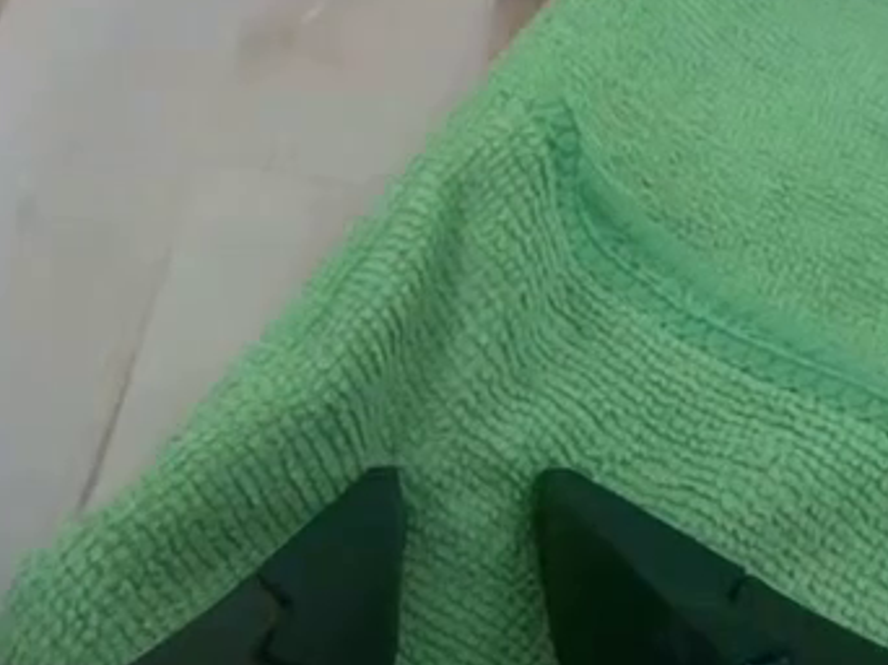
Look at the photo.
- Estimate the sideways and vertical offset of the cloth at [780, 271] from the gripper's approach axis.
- 4.7 cm right and 2.4 cm up
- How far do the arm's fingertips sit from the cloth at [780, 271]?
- 5.8 cm
